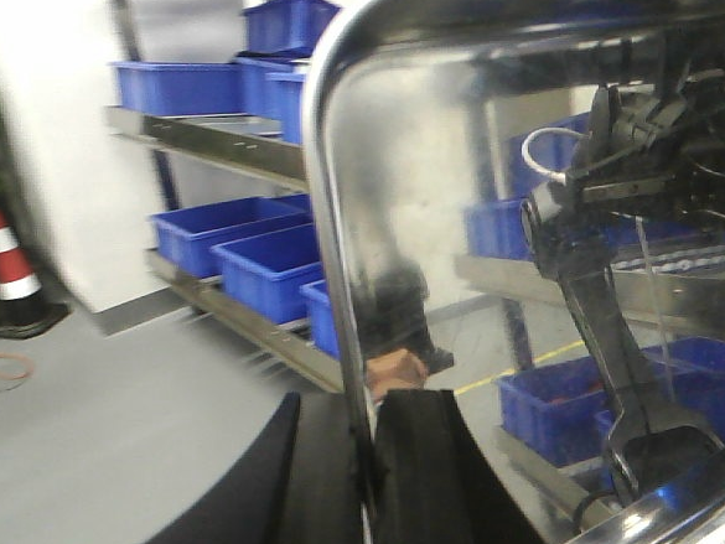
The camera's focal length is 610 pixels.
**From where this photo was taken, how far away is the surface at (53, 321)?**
~257.6 cm

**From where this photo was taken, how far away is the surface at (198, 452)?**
~177.2 cm

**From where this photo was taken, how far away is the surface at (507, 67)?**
~18.1 cm

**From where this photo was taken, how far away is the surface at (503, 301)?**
~27.9 cm

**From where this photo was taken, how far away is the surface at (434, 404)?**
~10.5 cm

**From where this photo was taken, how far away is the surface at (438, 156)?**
~17.3 cm

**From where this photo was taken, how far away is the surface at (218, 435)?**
~182.7 cm

